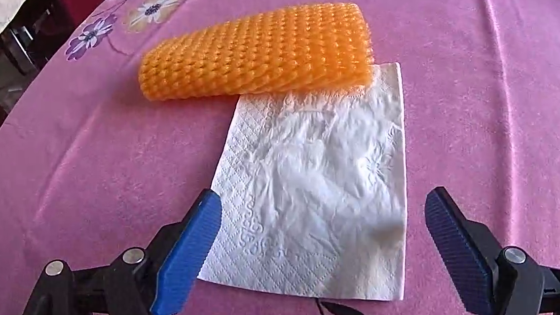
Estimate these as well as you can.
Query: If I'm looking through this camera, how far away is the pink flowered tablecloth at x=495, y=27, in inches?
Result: 7.8 in.
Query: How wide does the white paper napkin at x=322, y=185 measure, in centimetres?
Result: Looks like 9.2 cm.
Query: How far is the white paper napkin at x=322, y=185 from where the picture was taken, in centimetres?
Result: That's 13.6 cm.
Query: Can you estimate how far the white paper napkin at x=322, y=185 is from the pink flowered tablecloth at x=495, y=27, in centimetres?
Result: Best guess: 17.7 cm.
